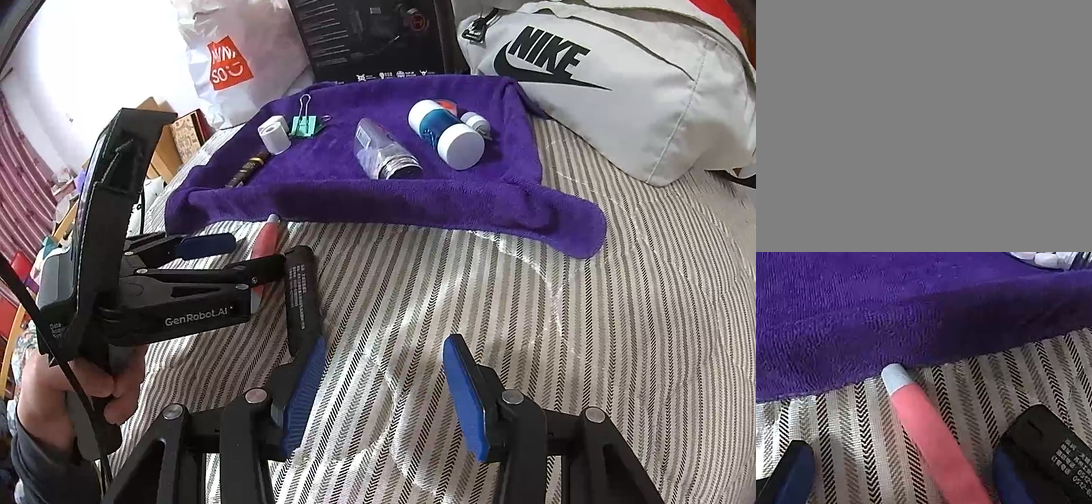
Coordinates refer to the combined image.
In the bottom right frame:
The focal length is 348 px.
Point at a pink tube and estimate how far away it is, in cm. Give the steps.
Pixel: (947, 475)
Edges: (934, 485), (971, 462)
Apparent size = √((971 - 934)² + (485 - 462)²) = 44 px
Physical size ≈ 1.4 cm
Distance = focal length × physical size / apparent size = 348 × 1.4 / 44 = 11.1 cm
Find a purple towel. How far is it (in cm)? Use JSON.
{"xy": [884, 282], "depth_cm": 16.0}
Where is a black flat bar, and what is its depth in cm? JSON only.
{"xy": [1083, 485], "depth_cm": 10.4}
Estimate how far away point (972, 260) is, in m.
0.167
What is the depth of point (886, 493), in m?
0.116
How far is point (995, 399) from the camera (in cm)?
13.4
